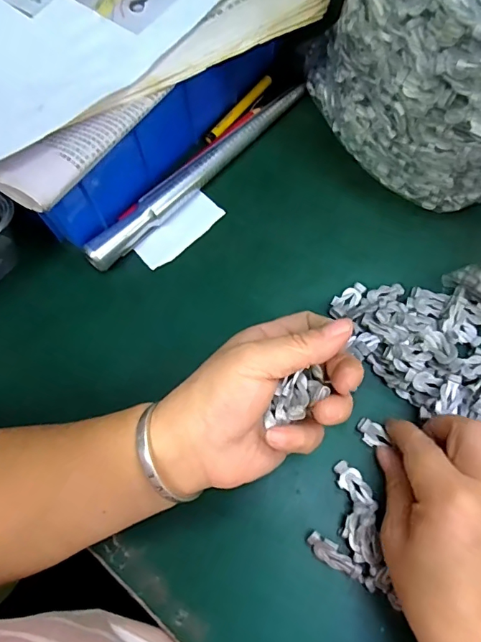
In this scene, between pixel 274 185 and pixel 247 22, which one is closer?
pixel 247 22

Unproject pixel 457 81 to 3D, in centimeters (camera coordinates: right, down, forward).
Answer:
(10.9, -12.0, 22.5)

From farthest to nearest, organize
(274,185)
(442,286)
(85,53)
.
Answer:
1. (274,185)
2. (442,286)
3. (85,53)

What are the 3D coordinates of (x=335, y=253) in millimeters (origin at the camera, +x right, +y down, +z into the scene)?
(76, -53, 356)

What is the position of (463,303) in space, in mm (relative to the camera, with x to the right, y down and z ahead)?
(156, -12, 314)

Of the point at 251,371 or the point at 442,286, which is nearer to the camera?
the point at 251,371

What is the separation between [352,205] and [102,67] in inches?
8.37

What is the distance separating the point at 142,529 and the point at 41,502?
0.245 ft

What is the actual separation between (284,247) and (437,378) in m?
0.149

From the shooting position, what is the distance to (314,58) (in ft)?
1.290

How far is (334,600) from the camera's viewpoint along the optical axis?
0.874ft

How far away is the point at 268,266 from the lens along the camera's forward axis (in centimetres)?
35.1

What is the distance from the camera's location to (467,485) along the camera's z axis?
0.756 feet

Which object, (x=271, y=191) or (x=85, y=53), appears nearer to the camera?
(x=85, y=53)

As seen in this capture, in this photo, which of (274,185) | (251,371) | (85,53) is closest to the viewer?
(251,371)

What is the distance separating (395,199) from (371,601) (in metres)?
0.294

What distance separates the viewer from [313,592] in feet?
0.881

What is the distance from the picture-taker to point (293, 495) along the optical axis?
29.0 centimetres

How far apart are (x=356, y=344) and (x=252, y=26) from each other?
0.739ft

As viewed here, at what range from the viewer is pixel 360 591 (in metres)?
0.267

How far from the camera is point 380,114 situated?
0.292 m

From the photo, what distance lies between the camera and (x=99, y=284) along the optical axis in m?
0.346

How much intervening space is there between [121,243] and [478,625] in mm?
315
